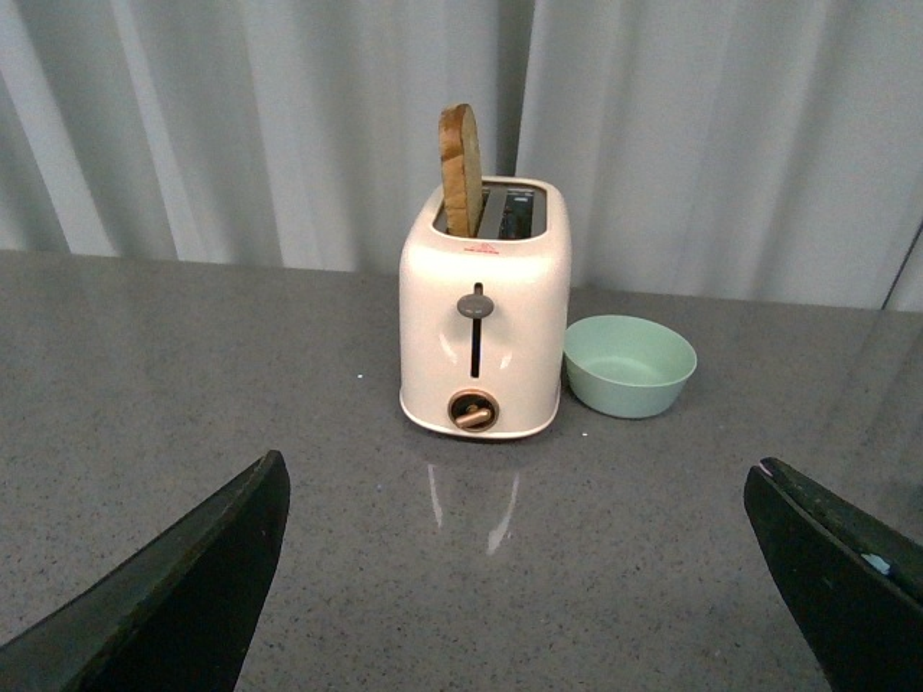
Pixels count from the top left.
The cream toaster width?
Close to 0.118 m.
Could you estimate how far the bread slice is from the camera?
About 0.410 m.
How far would I have to move to get from the bread slice at (x=459, y=152) to the mint green bowl at (x=629, y=364) in a straight line?
roughly 0.278 m
